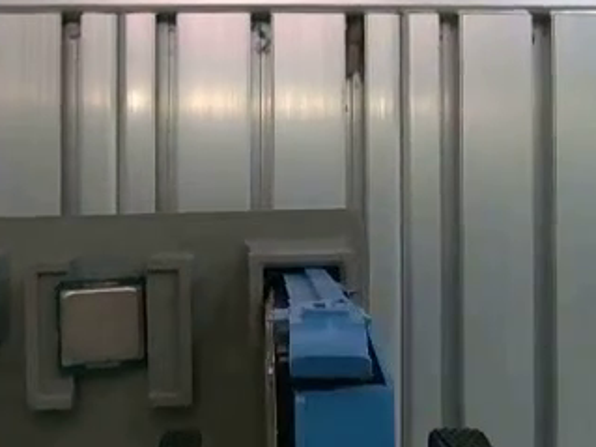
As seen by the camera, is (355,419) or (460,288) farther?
(460,288)

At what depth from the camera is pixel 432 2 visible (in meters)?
0.313

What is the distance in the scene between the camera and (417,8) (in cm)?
31.4

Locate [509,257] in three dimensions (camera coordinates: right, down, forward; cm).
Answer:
(8.9, 1.4, 32.0)

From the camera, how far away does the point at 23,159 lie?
30.6 centimetres

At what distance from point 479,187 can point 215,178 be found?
112mm

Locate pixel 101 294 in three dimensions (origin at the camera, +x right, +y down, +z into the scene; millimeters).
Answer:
(-77, 28, 292)

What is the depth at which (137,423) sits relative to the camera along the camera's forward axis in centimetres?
30.2

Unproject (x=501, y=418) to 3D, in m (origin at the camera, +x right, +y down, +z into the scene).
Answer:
(0.086, 0.082, 0.322)

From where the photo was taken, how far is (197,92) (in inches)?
12.17

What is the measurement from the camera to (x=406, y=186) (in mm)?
317

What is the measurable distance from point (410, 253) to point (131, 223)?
0.117 metres

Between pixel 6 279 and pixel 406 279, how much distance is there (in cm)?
16.4

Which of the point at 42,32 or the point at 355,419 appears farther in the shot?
the point at 42,32

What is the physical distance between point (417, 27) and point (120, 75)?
128 mm

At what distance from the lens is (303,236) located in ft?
0.984

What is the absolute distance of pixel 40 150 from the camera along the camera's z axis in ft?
1.004

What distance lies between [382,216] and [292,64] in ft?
0.244

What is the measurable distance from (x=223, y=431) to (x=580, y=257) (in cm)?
16.7

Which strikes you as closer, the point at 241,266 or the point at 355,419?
the point at 355,419

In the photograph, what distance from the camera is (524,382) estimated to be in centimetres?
32.2
